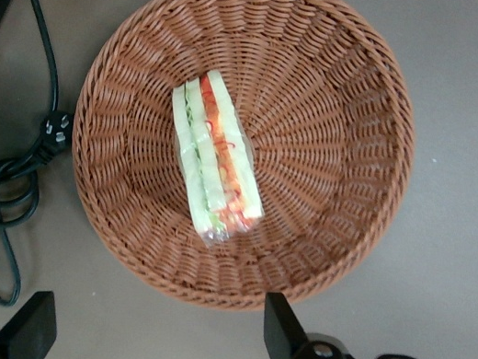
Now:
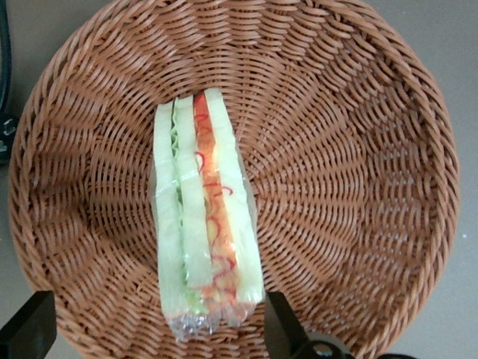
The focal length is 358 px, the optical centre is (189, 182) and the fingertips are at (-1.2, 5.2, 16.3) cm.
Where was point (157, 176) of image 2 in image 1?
[180, 141]
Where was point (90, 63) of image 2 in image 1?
[119, 64]
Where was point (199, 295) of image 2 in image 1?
[218, 215]
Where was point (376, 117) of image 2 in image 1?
[346, 73]
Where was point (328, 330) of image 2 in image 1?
[325, 245]
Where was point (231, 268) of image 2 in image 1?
[238, 196]
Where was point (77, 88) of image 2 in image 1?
[112, 85]
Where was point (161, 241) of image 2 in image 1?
[188, 184]
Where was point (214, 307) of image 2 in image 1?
[229, 223]
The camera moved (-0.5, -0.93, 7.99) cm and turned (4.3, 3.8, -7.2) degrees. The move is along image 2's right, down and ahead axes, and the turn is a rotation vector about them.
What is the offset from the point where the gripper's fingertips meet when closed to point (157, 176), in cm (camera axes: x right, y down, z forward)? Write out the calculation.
Match in image 1: (180, 141)
Lens distortion: small
With the camera's turn undone = (180, 141) rotated by (-4.3, -3.8, 7.2) degrees = (160, 166)
Parallax in y = 166 - 176 = -10 px
Pixels from centre = 166 - 182 = -16 px
Depth = (focal length * move down - pixels from centre * move ahead) / parallax = (358 * (-0.93) - (-16) * 7.99) / (-10) = (-332.94 - (-127.84)) / (-10) = -205.1 / (-10) = 20.5 cm
Right of the camera = (x - centre x) * depth / focal length = (157 - 189) * 20.5 / 358 = -1.8 cm
Down from the camera = (y - centre y) * depth / focal length = (176 - 182) * 20.5 / 358 = -0.3 cm
From the fingertips = (right, down, depth) - fingertips = (-1.8, -0.3, 20.5) - (-1.2, 5.2, 16.3) = (-0.6, -5.5, 4.2) cm
Between the fingers? no
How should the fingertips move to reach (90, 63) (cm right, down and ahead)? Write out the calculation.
Match in image 1: (119, 64)
Lens distortion: small
With the camera's turn undone = (119, 64) rotated by (-4.3, -3.8, 7.2) degrees = (110, 82)
Parallax in x = 110 - 90 = 20 px
Pixels from centre = 110 - 189 = -79 px
Depth = (focal length * move right - pixels from centre * move ahead) / parallax = (358 * (-0.5) - (-79) * 7.99) / 20 = (-179 - (-631.21)) / 20 = 452.21 / 20 = 22.6 cm
Right of the camera = (x - centre x) * depth / focal length = (90 - 189) * 22.6 / 358 = -6.2 cm
Down from the camera = (y - centre y) * depth / focal length = (63 - 182) * 22.6 / 358 = -7.5 cm
From the fingertips = (right, down, depth) - fingertips = (-6.2, -7.5, 22.6) - (-1.2, 5.2, 16.3) = (-5.0, -12.7, 6.3) cm
Between the fingers? no
